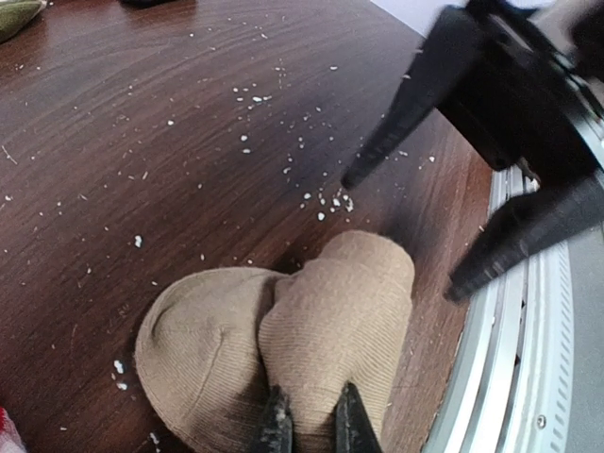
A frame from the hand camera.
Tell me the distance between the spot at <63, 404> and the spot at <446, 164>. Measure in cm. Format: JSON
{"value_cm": 28.6}
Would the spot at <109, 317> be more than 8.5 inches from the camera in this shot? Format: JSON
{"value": false}
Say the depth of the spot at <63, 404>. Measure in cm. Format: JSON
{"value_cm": 7.5}
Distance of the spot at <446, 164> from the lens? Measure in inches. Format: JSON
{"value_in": 9.7}
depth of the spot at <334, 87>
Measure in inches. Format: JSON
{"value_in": 9.2}
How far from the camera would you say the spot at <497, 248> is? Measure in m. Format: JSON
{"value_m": 0.111}
